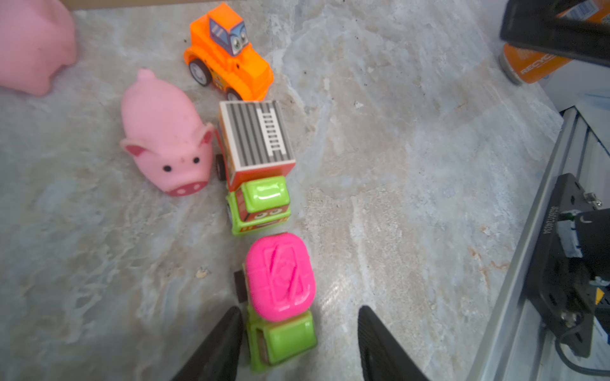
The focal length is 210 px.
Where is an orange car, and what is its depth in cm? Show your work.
Location: (227, 56)
Edges: (194, 79), (252, 45)
Span in the image = √((252 − 194)² + (79 − 45)²) = 67 px
Actual span ≈ 3.7 cm
Depth = focal length × actual span / span in the image = 210 × 3.7 / 67 = 11.6 cm
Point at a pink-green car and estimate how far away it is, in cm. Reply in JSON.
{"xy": [280, 280], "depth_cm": 7.8}
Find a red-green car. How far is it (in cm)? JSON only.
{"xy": [256, 158], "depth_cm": 8.5}
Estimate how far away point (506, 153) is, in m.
0.242
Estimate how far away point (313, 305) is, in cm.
11.4
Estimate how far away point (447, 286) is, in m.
0.154
